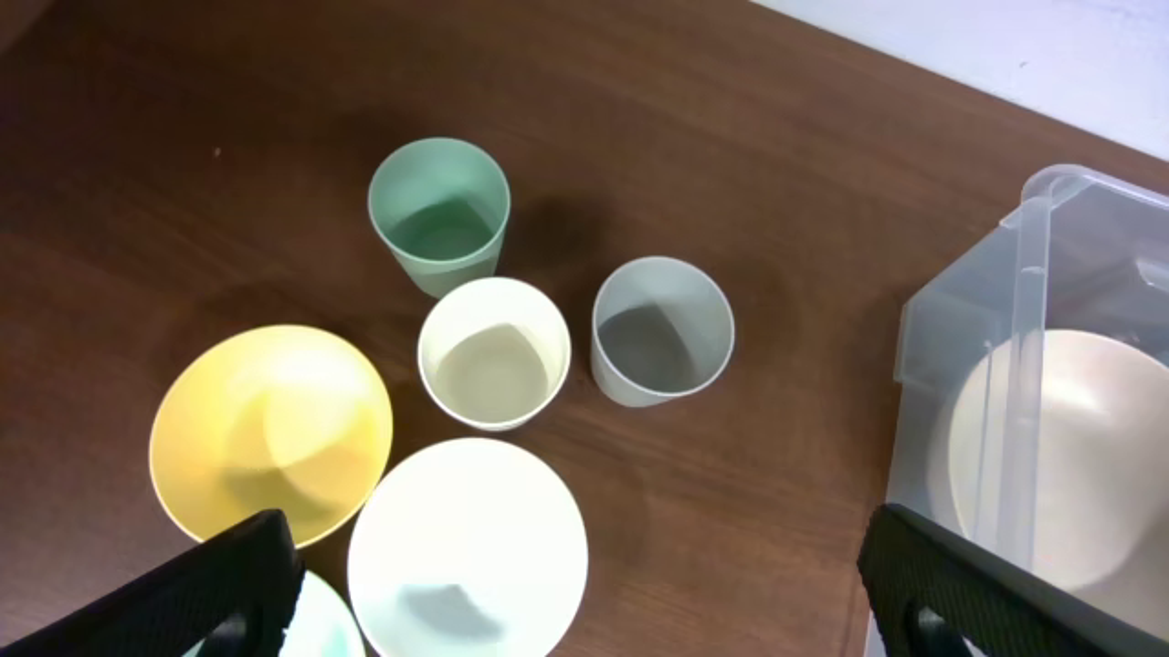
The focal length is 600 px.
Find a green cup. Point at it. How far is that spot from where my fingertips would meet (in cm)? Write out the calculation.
Where the fingertips would meet: pixel (580, 539), depth ≈ 9.5 cm
Green cup: pixel (441, 198), depth ≈ 37.5 cm
Ahead = object depth − fingertip depth = 37.5 − 9.5 = 28.0 cm
Right of the fingertips ≈ -9.1 cm
Down from the fingertips ≈ -11.7 cm
Straight-line distance = √(ahead² + right² + down²) = √(28.0² + (-9.1)² + (-11.7)²) = 31.7 cm
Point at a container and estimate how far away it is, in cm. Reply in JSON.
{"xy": [1065, 271], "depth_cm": 36.1}
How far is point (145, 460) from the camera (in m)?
0.34
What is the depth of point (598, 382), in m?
0.37
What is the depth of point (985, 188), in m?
0.48
